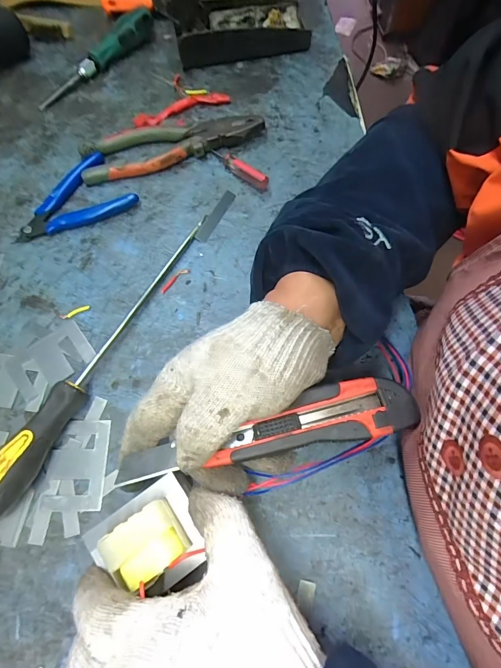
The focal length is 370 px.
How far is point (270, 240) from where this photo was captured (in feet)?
0.824

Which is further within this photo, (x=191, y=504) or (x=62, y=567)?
(x=62, y=567)

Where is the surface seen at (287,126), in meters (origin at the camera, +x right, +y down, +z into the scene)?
(0.042, -0.233, 0.415)

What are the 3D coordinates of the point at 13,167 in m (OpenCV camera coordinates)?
(-0.256, -0.181, 0.400)

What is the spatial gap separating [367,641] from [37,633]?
219 mm

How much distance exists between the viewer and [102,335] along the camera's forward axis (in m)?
0.324

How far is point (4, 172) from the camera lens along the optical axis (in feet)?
1.305

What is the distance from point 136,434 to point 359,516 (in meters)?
0.170

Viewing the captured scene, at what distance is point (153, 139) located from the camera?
1.310ft

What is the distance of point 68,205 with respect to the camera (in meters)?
0.376

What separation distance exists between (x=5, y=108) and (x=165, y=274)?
0.307m

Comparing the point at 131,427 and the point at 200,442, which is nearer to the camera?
the point at 200,442

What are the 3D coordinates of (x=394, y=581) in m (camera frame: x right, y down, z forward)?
(0.099, 0.170, 0.254)

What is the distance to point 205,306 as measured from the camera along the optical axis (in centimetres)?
33.3

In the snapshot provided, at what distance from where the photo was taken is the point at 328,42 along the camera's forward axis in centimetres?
47.1

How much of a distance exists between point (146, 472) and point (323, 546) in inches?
5.35

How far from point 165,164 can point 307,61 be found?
238mm

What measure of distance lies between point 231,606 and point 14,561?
180 millimetres

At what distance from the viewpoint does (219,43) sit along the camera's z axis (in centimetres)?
45.1

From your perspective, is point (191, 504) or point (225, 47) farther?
point (225, 47)

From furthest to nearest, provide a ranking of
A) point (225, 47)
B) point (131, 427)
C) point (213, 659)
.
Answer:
point (225, 47) > point (131, 427) > point (213, 659)

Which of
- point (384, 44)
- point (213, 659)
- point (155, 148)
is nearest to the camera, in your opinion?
point (213, 659)

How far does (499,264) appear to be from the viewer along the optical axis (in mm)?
211
